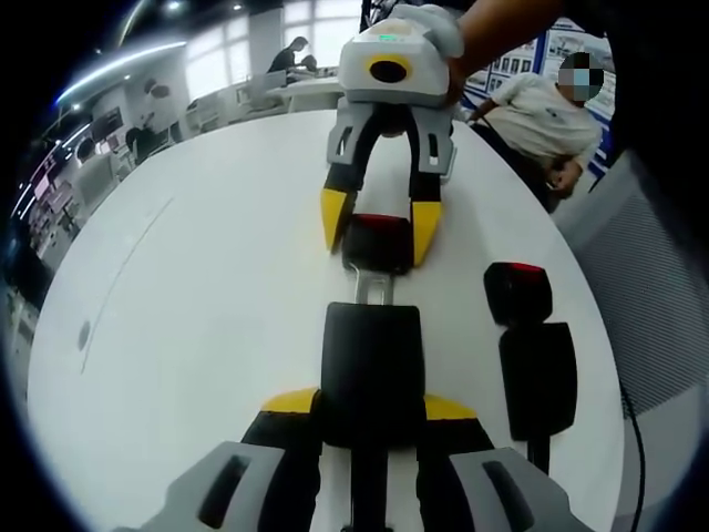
Of the two, the point at [283, 200] and the point at [286, 340], the one nearest the camera is the point at [286, 340].
The image puts the point at [490, 187] at a depth of 27.1 centimeters.
Of the point at [407, 467] and the point at [263, 164], the one with the larger depth is the point at [263, 164].
The distance from the camera to the point at [401, 99] is 13.9 centimeters.
